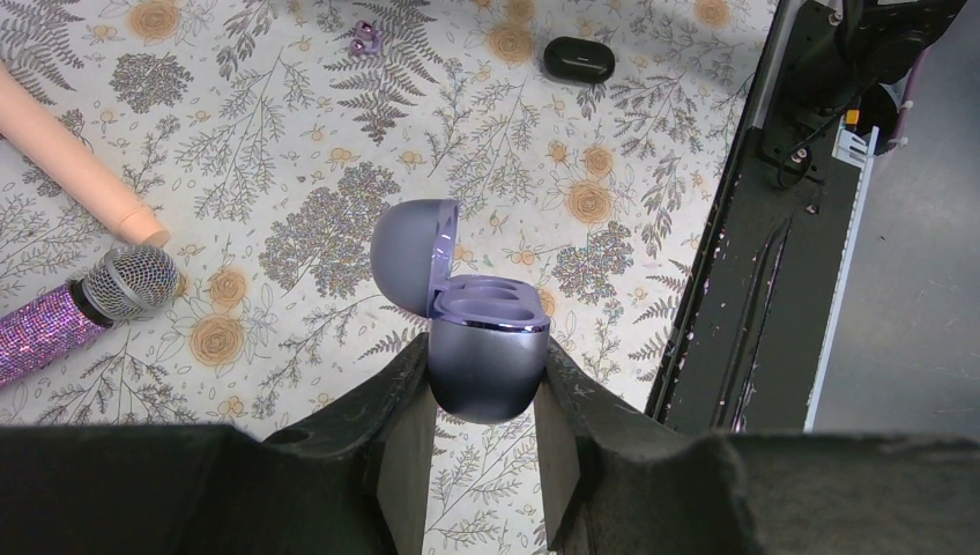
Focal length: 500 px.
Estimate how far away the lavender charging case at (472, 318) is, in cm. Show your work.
Actual size ~ 5.4 cm
Edge pixels: (413, 202), (520, 413)
Size in pixels = sqrt((520 - 413)**2 + (413 - 202)**2) = 237 px
Depth = focal length * actual size / size in pixels = 500 * 5.4 / 237 = 11.4 cm
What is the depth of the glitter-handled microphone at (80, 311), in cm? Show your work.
Actual size ~ 3.9 cm
Edge pixels: (66, 284), (93, 336)
Size in pixels = sqrt((93 - 66)**2 + (336 - 284)**2) = 59 px
Depth = focal length * actual size / size in pixels = 500 * 3.9 / 59 = 33.1 cm
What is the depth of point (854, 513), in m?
0.032
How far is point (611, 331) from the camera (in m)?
0.423
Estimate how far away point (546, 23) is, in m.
0.480
